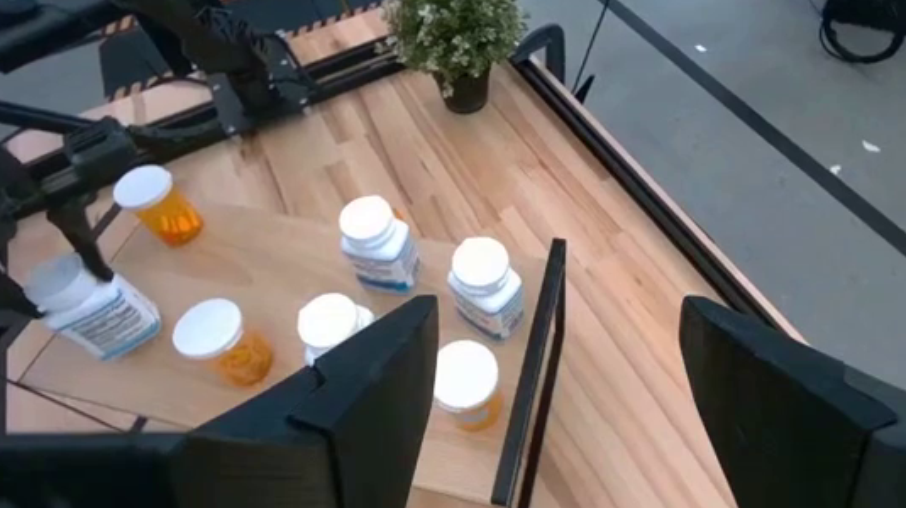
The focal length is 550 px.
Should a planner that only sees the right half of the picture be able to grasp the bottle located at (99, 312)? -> No
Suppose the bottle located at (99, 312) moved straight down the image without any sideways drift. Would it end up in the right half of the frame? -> No
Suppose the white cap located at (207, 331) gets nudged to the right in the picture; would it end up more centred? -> Yes
